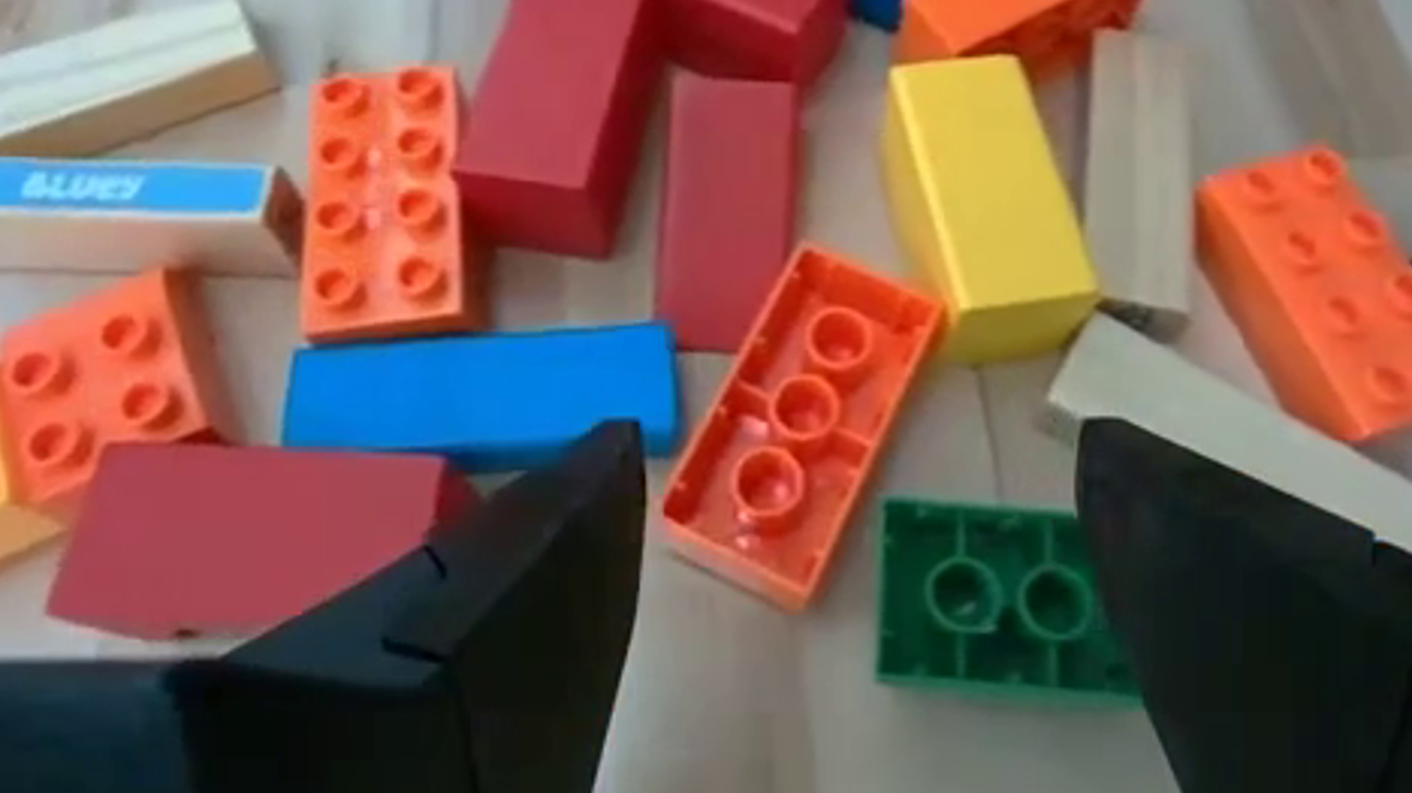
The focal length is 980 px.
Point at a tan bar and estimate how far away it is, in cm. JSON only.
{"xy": [1226, 429], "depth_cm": 19.3}
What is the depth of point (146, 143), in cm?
23.0
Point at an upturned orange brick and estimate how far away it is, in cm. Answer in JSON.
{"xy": [804, 420], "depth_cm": 19.2}
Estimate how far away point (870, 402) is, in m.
0.193
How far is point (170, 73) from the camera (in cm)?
22.3
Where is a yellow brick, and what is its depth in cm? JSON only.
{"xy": [982, 203], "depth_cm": 19.7}
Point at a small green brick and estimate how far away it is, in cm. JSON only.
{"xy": [1006, 598], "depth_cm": 17.2}
